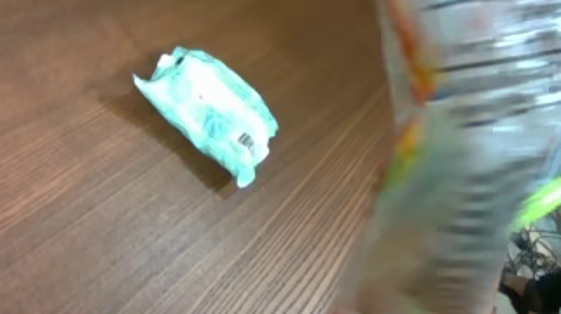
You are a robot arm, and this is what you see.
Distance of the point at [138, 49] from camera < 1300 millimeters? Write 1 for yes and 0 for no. 1
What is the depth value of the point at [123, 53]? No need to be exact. approx. 49 centimeters
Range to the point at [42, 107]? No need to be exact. approx. 43 centimeters
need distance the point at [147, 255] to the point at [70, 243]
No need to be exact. approx. 5 centimeters
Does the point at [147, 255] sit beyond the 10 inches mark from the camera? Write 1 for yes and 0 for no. 1
